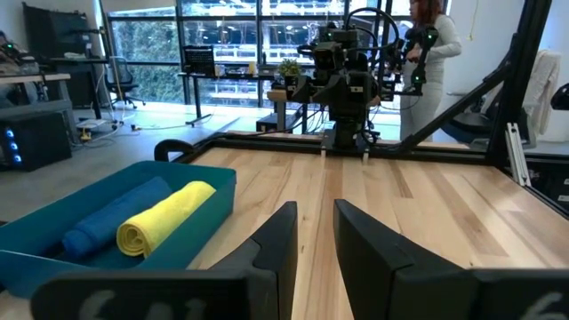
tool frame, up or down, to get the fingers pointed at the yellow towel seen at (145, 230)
down
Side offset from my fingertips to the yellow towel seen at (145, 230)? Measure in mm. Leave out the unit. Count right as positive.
-177
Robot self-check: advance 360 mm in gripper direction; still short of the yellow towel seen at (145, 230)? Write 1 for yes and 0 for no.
0
